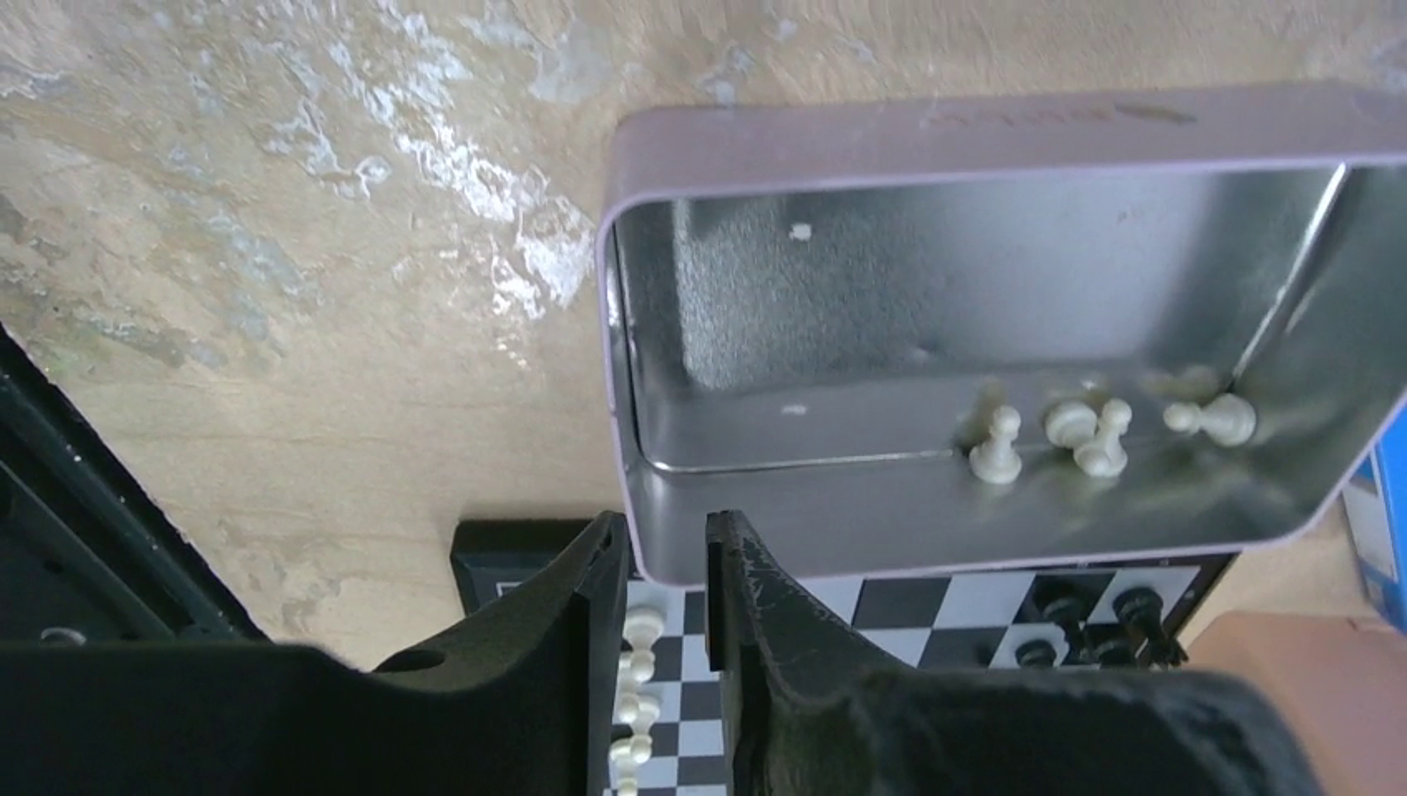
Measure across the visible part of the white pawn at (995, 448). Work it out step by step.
Real span ≈ 2.3 cm
Edges: (995, 410), (995, 483)
Span in pixels = 483 - 410 = 73 px
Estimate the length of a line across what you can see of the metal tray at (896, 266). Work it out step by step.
Real span ≈ 12.5 cm
Edges: (998, 99), (1017, 563)
Span in pixels = sqrt((1017 - 998)^2 + (563 - 99)^2) = 464 px
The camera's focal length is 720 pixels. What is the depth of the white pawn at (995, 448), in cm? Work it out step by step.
Distance = focal length * real span / span in pixels = 720 * 2.3 / 73 = 22.7 cm
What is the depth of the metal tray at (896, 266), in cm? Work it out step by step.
Distance = focal length * real span / span in pixels = 720 * 12.5 / 464 = 19.4 cm
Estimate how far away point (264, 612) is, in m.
0.27
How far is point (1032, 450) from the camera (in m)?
0.24
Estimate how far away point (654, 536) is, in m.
0.20
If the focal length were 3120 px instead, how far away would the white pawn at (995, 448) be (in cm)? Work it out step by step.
Distance = focal length * real span / span in pixels = 3120 * 2.3 / 73 = 98.3 cm
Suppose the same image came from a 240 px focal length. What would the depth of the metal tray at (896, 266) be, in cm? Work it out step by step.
Distance = focal length * real span / span in pixels = 240 * 12.5 / 464 = 6.5 cm
